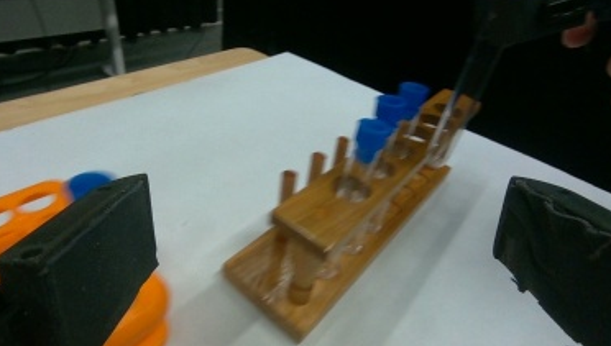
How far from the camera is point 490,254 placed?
296 mm

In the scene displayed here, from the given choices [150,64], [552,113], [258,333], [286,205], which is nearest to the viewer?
[286,205]

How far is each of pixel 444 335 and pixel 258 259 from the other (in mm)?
129

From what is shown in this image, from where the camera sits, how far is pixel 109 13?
150.8cm

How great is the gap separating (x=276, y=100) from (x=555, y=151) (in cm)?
62.1

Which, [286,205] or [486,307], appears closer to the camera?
[286,205]

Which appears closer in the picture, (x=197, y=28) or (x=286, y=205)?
(x=286, y=205)

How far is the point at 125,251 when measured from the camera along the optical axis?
0.07 m

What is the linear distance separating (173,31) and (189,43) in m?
0.20

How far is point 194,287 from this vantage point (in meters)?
0.23

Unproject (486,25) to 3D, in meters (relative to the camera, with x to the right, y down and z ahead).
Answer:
(0.086, -0.070, 0.172)

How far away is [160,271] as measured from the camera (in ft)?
0.76

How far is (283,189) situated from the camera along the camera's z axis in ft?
0.73

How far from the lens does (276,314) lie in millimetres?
209

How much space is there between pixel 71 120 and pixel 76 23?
4.910ft

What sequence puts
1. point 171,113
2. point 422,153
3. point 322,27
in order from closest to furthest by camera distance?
1. point 422,153
2. point 171,113
3. point 322,27

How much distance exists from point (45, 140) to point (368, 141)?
30.7cm

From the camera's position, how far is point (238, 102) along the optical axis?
0.43 metres

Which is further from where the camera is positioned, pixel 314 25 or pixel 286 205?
pixel 314 25

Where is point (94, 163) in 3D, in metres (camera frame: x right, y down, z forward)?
(-0.186, -0.009, 0.305)

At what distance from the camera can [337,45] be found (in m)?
1.14

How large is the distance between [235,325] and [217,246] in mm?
63

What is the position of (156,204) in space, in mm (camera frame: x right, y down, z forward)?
(-119, 25, 279)
